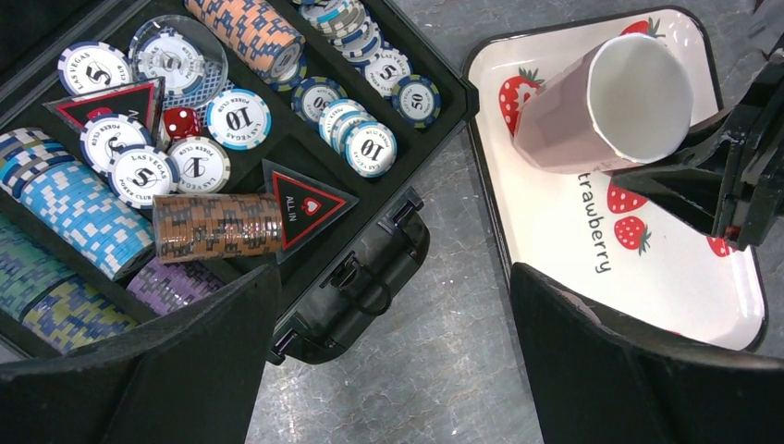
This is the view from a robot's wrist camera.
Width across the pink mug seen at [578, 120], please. roughly 7.9 cm
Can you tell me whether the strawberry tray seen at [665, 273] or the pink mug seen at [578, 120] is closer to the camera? That's the pink mug.
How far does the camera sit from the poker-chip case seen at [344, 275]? Maybe 28.0 cm.
